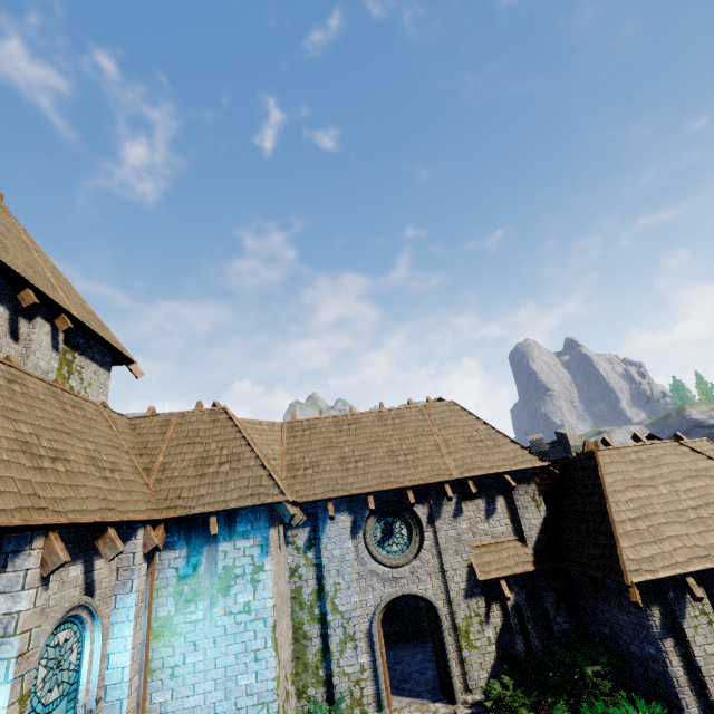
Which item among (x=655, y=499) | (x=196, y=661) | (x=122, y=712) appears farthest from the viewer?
(x=655, y=499)

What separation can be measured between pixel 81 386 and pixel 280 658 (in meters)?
9.93

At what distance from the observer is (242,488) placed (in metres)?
9.16

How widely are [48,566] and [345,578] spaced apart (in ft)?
27.1

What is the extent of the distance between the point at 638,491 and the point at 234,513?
1165 cm

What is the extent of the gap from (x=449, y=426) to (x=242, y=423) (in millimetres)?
7955

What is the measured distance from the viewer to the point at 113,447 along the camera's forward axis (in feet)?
29.1

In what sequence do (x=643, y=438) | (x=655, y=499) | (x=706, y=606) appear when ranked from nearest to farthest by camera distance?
(x=706, y=606) < (x=655, y=499) < (x=643, y=438)

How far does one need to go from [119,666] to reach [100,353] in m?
9.69

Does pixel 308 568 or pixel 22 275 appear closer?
pixel 22 275

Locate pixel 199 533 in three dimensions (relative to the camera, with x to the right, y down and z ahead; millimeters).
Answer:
(-3918, 4388, 8859)

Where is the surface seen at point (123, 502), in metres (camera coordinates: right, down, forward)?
(-4.88, 3.04, 7.45)

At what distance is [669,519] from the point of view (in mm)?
9914

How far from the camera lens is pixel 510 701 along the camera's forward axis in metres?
9.05

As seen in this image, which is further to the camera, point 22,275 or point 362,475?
point 362,475

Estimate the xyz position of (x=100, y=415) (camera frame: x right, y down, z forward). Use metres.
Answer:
(-6.86, 1.57, 9.56)

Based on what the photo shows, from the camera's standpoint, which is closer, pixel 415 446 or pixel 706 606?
pixel 706 606

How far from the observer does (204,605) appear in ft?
27.2

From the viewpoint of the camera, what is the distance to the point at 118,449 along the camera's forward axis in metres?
9.15

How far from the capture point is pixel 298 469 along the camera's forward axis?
12.7 m

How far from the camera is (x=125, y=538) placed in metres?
7.67

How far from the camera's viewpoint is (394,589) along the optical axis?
36.6 feet

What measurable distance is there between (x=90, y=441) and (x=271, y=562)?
200 inches
